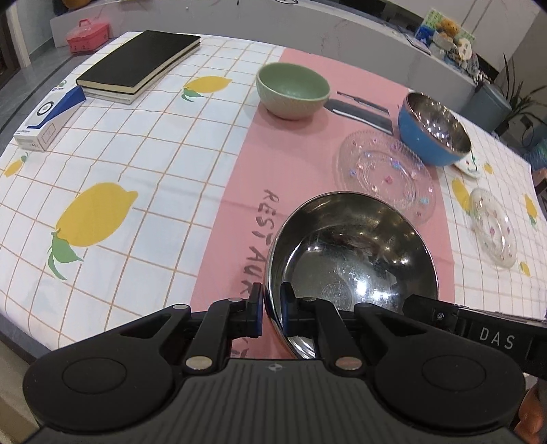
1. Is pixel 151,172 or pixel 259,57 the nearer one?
Pixel 151,172.
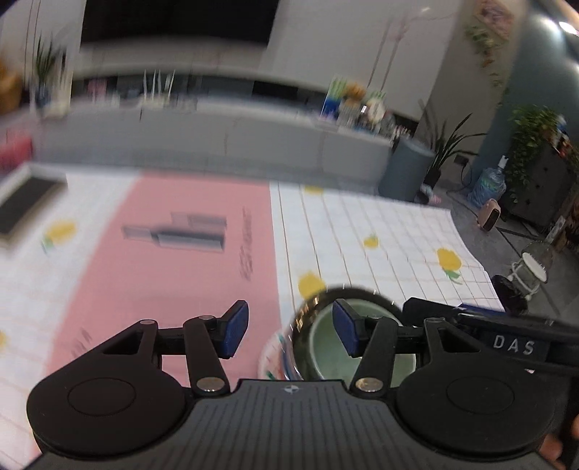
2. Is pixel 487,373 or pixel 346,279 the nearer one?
Pixel 487,373.
